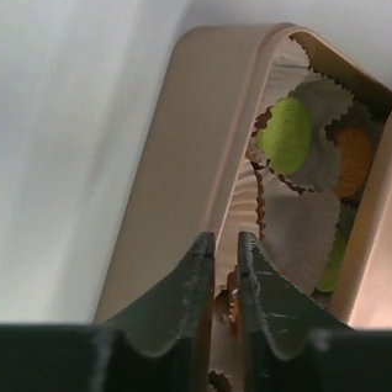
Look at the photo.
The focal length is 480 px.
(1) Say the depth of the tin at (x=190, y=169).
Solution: 19.4 centimetres
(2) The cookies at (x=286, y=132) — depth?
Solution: 26.1 centimetres
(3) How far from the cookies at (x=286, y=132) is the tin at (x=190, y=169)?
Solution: 8.8 centimetres
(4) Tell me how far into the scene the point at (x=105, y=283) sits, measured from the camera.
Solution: 22.2 centimetres
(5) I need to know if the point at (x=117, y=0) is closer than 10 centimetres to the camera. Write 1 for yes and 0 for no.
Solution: 0
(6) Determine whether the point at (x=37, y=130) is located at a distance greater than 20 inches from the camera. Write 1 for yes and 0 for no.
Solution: 0
